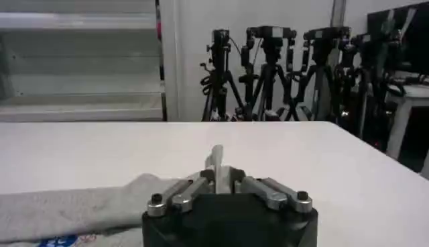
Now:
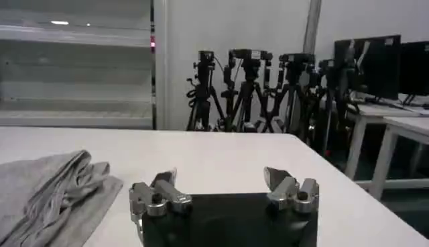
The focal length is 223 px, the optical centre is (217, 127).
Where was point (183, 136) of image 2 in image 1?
[194, 128]
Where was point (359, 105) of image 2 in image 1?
[403, 85]
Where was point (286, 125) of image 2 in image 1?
[314, 112]
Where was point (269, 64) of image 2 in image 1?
[292, 43]
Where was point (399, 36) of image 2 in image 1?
out of view
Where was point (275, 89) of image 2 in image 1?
[299, 72]
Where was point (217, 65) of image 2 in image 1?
[233, 46]
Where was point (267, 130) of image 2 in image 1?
[291, 118]
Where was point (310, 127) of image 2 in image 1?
[343, 114]
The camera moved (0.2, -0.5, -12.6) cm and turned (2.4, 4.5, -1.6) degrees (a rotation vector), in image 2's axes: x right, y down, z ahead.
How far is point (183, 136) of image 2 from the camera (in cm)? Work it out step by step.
In image 1: (194, 128)
Lens distortion: small
Corrected for the turn = (194, 128) rotated by (-2.4, -4.5, 1.6) degrees = (176, 137)
Parallax in x = 176 − 183 = -7 px, too small to triangulate
Depth ≈ 66.4 cm
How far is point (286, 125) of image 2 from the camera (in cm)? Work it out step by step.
In image 1: (314, 112)
Lens distortion: small
Corrected for the turn = (314, 112) rotated by (-2.4, -4.5, 1.6) degrees = (294, 124)
Parallax in x = 294 − 286 = 8 px, too small to triangulate
Depth ≈ 126.6 cm
